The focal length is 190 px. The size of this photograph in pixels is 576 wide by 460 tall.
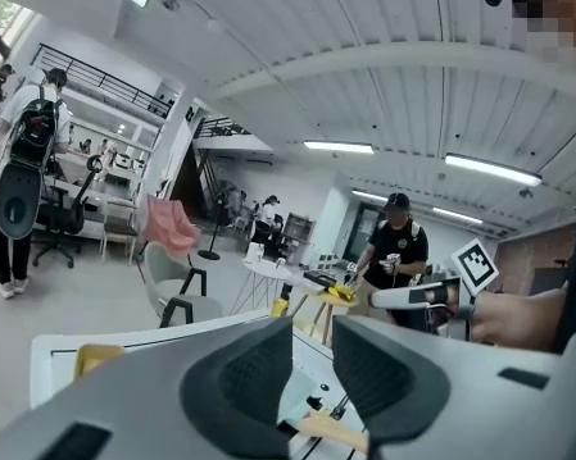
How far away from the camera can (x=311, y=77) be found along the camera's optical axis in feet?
6.487

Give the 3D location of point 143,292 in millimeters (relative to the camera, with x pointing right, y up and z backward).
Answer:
(-1469, -633, -1705)

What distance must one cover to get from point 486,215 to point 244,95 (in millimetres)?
5712

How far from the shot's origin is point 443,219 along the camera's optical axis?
4096 mm

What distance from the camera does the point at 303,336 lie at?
0.692m

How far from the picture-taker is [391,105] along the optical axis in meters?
1.879

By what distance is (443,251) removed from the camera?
4.007m

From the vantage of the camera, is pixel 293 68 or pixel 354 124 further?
pixel 354 124

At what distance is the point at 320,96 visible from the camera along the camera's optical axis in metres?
2.301

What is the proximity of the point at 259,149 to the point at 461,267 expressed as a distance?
5177 millimetres

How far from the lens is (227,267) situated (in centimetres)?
321.2

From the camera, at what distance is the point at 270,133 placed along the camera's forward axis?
4068mm

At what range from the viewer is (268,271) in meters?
1.638

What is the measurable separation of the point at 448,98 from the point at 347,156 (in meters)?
2.659

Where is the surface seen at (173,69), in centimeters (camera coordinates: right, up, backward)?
(-180.4, 239.5, -223.2)

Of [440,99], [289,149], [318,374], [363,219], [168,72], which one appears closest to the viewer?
[318,374]

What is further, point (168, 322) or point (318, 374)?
point (168, 322)

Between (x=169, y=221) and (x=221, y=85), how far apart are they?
2.345 meters

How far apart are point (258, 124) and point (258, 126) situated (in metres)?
0.027

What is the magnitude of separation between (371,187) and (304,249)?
2415mm

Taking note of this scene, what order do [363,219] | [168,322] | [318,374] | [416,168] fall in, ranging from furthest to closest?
1. [363,219]
2. [416,168]
3. [168,322]
4. [318,374]

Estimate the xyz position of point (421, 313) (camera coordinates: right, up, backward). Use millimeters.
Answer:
(211, -138, -256)

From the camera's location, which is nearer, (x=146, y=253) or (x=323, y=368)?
(x=323, y=368)
